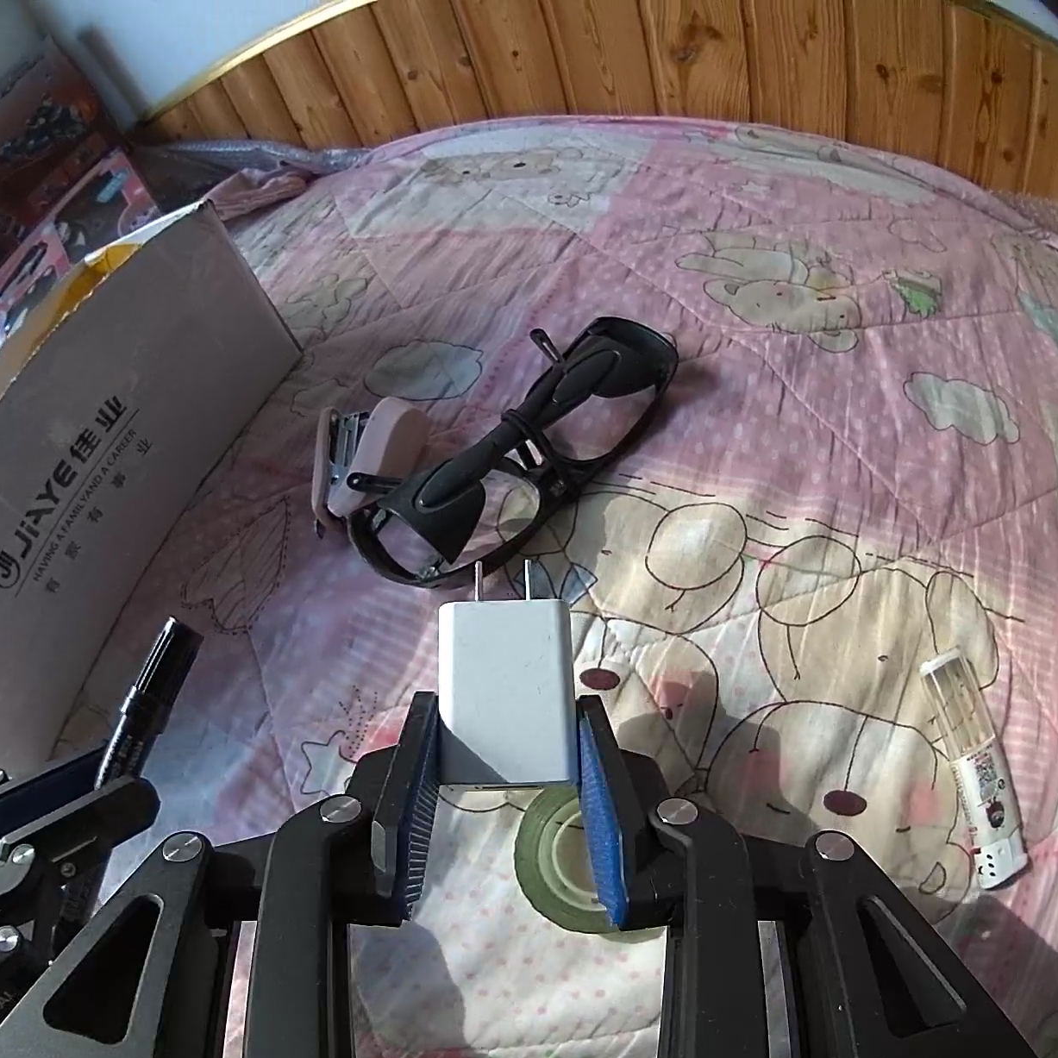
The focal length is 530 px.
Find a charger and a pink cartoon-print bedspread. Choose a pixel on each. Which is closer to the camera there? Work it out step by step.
Charger: at (506, 694), depth ≈ 11.1 cm
Pink cartoon-print bedspread: at (918, 441), depth ≈ 16.7 cm
Comparison: 11.1 < 16.7
Answer: charger
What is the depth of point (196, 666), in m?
0.201
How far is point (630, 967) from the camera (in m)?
0.116
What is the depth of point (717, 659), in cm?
15.3
